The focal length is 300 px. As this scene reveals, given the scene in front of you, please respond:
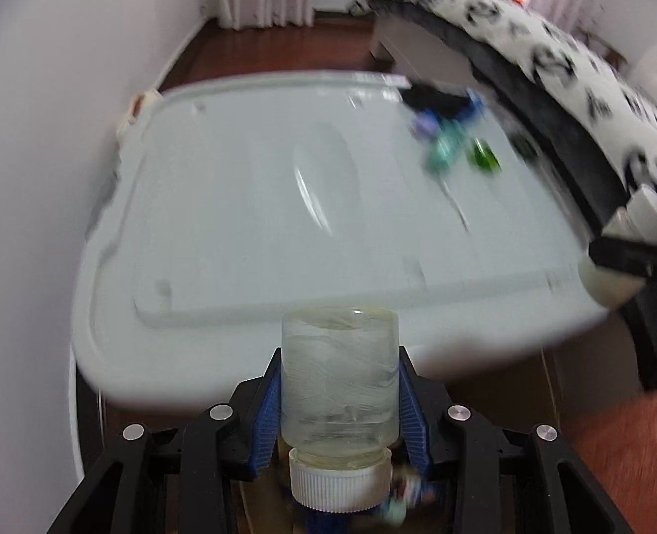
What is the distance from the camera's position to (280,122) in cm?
34.6

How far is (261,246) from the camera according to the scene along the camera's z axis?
260 mm

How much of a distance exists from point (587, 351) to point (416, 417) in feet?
1.735

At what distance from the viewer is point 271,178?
11.79 inches

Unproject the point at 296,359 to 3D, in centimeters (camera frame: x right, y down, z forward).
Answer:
(-1.1, 3.0, 9.5)

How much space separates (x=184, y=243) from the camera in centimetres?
25.3

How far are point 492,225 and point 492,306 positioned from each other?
0.334 ft

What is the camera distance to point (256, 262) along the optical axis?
0.252m

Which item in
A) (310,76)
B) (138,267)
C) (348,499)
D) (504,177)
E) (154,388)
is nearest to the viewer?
(348,499)

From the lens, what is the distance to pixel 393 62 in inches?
49.31

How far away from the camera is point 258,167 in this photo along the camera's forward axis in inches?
12.03

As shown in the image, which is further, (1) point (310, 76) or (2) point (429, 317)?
(1) point (310, 76)

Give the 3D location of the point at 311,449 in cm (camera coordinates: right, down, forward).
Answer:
(-0.6, 5.7, 8.3)

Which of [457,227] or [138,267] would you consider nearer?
[138,267]

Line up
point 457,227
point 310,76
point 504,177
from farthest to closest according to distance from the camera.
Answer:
point 310,76, point 504,177, point 457,227

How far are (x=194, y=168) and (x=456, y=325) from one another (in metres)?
0.310

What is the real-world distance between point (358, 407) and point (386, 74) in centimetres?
146.2

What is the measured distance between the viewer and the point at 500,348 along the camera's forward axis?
23.2 centimetres

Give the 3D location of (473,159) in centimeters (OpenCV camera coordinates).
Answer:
(19.3, -14.8, 35.6)

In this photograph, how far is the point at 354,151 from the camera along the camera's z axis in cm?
33.2

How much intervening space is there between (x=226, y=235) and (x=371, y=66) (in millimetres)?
1362

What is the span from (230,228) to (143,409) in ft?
0.575

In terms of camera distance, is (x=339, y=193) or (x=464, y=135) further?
(x=464, y=135)
